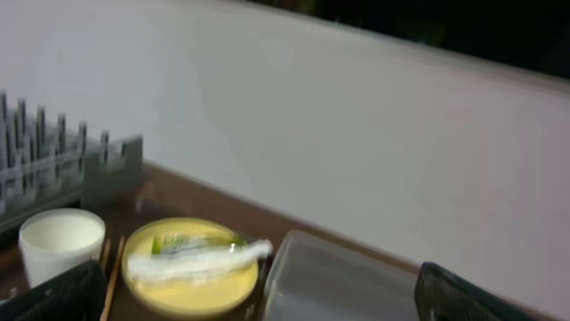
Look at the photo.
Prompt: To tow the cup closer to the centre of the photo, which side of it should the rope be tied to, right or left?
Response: right

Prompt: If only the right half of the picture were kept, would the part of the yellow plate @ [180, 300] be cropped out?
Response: yes

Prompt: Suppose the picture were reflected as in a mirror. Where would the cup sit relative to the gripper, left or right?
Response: right

